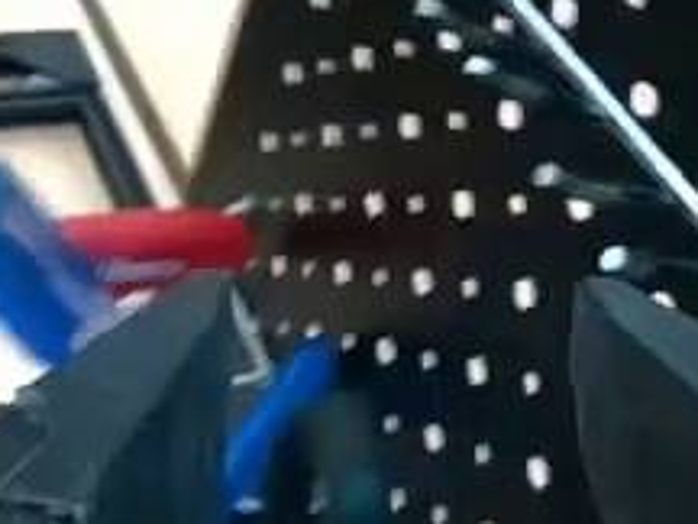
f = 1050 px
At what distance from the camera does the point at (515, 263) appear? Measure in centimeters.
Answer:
23.3
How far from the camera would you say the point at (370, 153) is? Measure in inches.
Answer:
10.5
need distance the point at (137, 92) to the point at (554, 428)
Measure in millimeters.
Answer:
573
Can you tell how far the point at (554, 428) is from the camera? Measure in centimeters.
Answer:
22.8
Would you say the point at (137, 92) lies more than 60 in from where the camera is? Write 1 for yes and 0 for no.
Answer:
0
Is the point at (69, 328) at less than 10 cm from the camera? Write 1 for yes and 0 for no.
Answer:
0
